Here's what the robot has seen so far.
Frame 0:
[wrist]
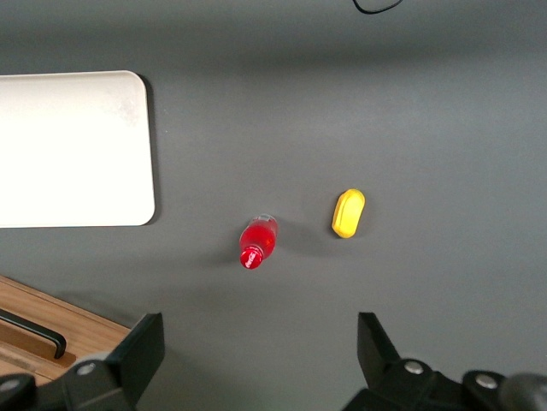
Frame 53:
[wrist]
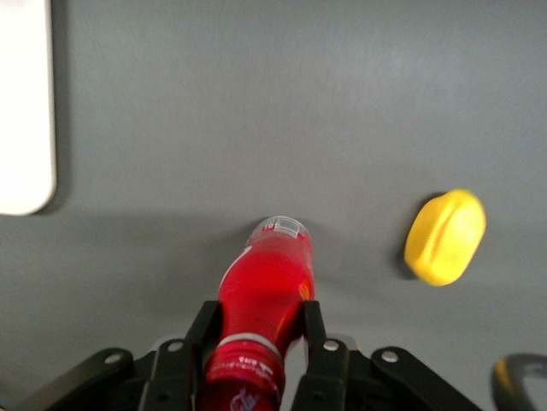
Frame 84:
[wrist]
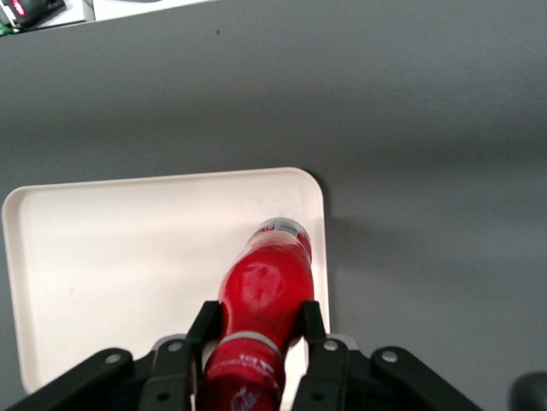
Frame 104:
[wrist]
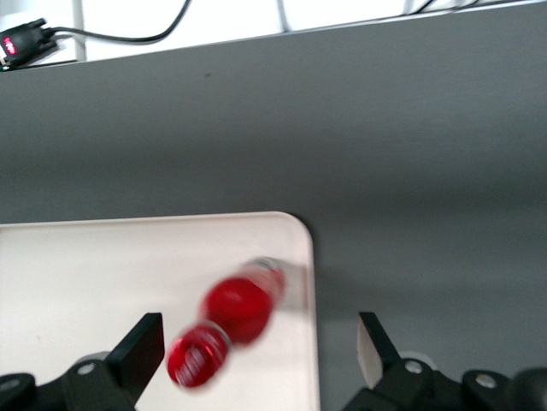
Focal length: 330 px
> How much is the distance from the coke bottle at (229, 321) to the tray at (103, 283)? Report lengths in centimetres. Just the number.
21.8
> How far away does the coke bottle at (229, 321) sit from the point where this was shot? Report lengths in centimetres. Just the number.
20.3
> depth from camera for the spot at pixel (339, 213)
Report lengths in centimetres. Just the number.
33.4
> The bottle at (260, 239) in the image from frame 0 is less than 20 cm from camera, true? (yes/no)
no
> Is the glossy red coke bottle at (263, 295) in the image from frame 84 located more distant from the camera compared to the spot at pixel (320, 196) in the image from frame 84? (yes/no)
no
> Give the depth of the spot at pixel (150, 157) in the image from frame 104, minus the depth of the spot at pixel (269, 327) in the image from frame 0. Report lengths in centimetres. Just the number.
-26.9
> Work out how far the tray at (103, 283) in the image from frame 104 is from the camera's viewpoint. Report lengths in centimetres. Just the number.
35.4
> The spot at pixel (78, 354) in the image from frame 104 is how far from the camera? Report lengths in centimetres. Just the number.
35.4
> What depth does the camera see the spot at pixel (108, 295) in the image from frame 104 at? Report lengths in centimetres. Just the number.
35.3
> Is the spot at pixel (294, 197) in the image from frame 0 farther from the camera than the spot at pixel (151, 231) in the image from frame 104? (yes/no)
yes
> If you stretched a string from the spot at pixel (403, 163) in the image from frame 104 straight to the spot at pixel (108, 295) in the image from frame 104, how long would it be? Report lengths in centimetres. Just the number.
33.9
